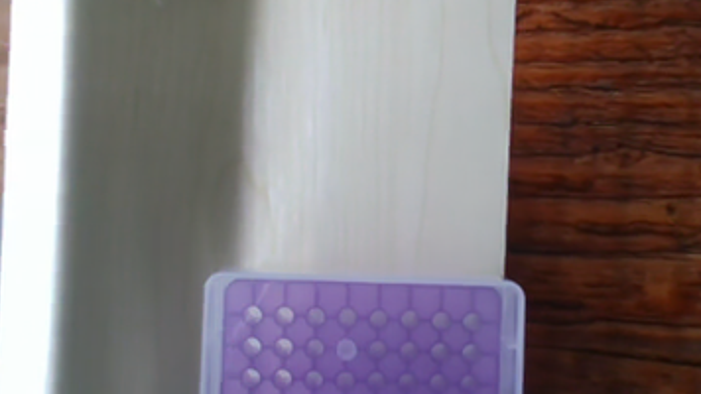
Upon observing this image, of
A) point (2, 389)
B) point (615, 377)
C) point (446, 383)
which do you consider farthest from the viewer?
point (615, 377)

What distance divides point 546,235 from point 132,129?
0.331 meters

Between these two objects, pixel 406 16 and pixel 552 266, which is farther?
pixel 552 266

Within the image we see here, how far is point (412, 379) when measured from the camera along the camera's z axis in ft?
0.802

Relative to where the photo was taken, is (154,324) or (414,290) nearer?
(414,290)

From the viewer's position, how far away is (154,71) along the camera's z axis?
300 millimetres

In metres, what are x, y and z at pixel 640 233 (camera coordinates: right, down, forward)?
(0.184, 0.023, 0.560)

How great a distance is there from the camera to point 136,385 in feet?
0.976

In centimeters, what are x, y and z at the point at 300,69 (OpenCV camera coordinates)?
(-1.7, -4.3, 30.0)

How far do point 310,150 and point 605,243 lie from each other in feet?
1.041

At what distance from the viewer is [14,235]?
0.299m

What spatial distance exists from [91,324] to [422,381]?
11.9cm

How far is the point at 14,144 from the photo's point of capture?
300mm

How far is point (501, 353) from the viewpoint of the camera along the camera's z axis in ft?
0.794

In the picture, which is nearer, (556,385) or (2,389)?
(2,389)

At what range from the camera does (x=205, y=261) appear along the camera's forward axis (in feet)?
0.979

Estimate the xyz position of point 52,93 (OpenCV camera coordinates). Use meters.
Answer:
(-0.099, -0.034, 0.300)

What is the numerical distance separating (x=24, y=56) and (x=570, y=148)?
1.183ft

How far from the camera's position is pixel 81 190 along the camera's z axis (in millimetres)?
299

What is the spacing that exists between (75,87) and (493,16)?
0.141 meters

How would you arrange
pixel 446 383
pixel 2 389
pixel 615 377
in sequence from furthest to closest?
1. pixel 615 377
2. pixel 2 389
3. pixel 446 383

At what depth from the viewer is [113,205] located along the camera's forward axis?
11.77 inches
